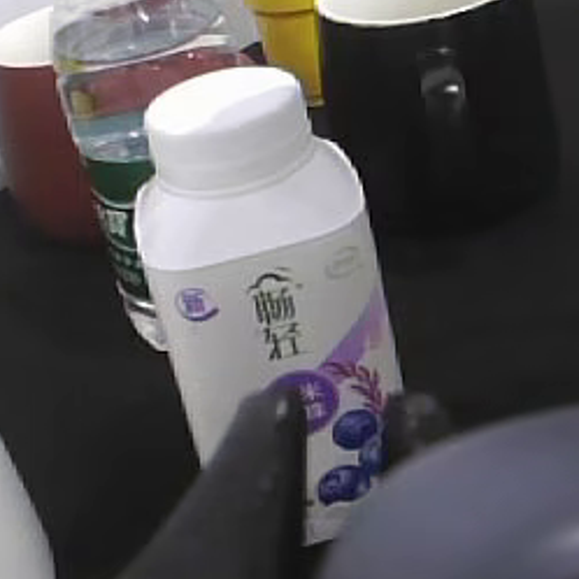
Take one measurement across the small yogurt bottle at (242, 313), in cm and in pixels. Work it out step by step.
Real size: about 5.2 cm
Edge pixels: (166, 332), (380, 279)
Apparent size = sqrt((380 - 166)^2 + (332 - 279)^2) = 220 px
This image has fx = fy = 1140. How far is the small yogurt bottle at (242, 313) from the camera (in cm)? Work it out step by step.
Distance from the camera = focal length * real size / apparent size = 1140 * 5.2 / 220 = 26.9 cm
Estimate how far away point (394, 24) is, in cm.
39.4
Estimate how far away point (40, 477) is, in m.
0.330
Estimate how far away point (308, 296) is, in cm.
26.2
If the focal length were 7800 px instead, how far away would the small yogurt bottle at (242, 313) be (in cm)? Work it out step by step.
Distance from the camera = focal length * real size / apparent size = 7800 * 5.2 / 220 = 184.4 cm
